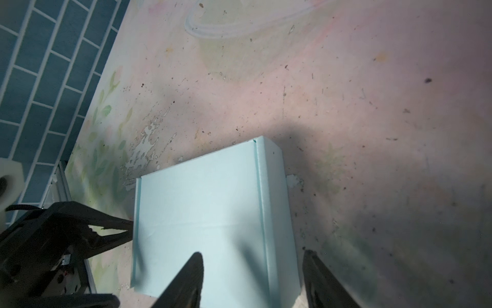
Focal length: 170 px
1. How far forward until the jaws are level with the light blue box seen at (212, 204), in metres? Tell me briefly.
Approx. 0.041 metres.
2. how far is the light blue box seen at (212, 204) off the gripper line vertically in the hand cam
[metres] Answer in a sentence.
Offset is 0.002 metres up.
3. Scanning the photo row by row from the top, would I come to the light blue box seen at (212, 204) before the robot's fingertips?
Yes.
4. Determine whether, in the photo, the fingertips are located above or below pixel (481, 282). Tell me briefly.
In the photo, the fingertips are above pixel (481, 282).
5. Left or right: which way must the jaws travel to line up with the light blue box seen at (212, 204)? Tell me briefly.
Left!
